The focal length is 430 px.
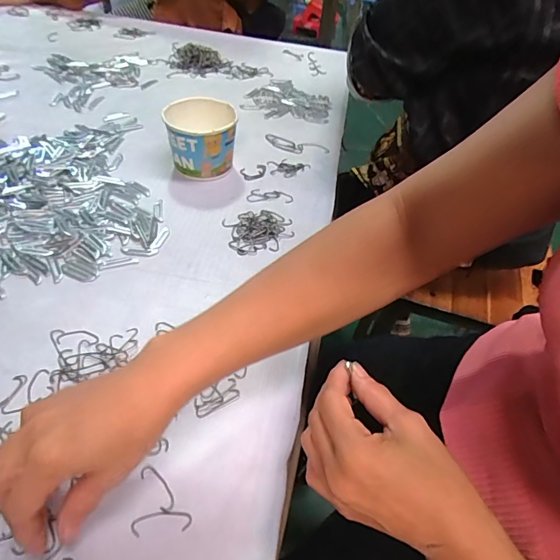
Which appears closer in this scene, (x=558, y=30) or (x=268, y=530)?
(x=268, y=530)

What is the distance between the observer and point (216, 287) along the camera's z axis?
45.0 centimetres

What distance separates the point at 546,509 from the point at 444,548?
94mm

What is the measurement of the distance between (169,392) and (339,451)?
109mm

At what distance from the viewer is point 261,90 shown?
0.761 meters

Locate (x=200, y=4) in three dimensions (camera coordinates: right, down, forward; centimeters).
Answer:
(-18.2, -63.3, 101.1)

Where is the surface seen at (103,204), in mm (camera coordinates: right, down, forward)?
(-214, -91, 522)

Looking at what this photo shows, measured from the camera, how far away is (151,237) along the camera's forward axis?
48.7cm

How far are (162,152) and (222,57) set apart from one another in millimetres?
331

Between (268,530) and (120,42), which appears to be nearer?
(268,530)

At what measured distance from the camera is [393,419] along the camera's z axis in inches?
10.20

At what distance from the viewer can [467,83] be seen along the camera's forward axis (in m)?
0.492

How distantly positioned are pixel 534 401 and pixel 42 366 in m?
0.396

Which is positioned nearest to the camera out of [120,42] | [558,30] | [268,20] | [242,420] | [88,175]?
[242,420]

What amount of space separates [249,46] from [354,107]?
318mm

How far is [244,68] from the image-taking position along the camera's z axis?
0.827 metres

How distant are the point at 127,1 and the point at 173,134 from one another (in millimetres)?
804

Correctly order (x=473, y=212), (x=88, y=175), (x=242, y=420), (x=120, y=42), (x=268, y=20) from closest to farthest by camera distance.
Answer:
(x=473, y=212) < (x=242, y=420) < (x=88, y=175) < (x=120, y=42) < (x=268, y=20)

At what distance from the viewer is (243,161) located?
0.610 m

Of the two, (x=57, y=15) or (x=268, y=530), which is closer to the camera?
(x=268, y=530)

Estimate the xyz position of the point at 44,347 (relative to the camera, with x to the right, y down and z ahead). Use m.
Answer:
(-0.212, 0.061, 0.384)

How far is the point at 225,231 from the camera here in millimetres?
510

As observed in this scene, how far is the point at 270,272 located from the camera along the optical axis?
0.312 m
